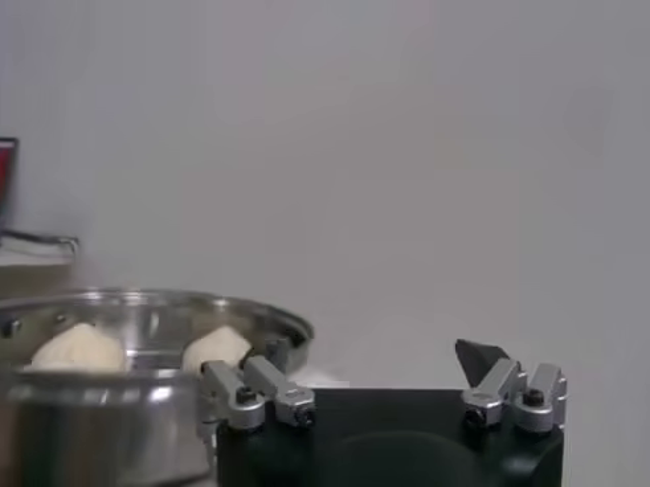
If you measured from the camera, would pixel (x=503, y=310) or pixel (x=242, y=237) be closer?

pixel (x=503, y=310)

How distant is pixel (x=113, y=114) from pixel (x=503, y=310)?

about 0.874 m

Looking at this photo, is pixel (x=638, y=103) or pixel (x=354, y=31) farther from where the picture was taken?

pixel (x=354, y=31)

What distance separates pixel (x=113, y=114) from the camera?

about 0.962 m

